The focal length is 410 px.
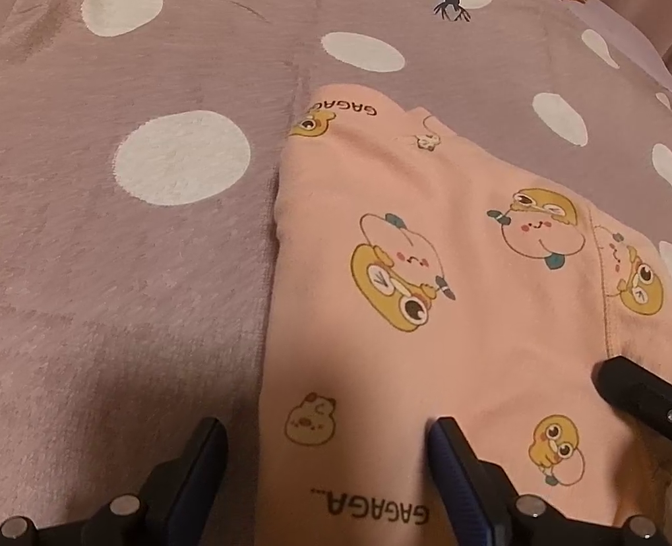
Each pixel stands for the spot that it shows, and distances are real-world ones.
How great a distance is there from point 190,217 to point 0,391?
104mm

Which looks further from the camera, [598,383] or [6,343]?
[598,383]

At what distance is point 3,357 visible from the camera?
0.354 ft

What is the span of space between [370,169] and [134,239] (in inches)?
3.92

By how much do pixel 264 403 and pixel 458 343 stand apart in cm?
6.8

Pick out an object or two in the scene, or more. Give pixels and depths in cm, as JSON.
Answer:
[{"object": "mauve polka-dot bedspread", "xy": [65, 263], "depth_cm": 13.6}, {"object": "pink garment", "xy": [461, 301], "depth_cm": 14.6}]

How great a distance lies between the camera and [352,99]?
0.579 ft

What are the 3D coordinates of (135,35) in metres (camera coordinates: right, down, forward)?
(-0.142, -0.178, 0.232)

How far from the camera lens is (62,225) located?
0.145m

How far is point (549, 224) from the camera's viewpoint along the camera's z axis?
16.3 cm

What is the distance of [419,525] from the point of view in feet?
0.304

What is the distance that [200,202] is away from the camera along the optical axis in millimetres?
169

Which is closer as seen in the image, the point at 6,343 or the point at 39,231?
the point at 6,343

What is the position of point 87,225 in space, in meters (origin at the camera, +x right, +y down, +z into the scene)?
(-0.104, -0.023, 0.148)

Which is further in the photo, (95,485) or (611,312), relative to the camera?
(611,312)

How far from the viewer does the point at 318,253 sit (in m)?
0.126

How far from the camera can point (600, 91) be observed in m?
0.362
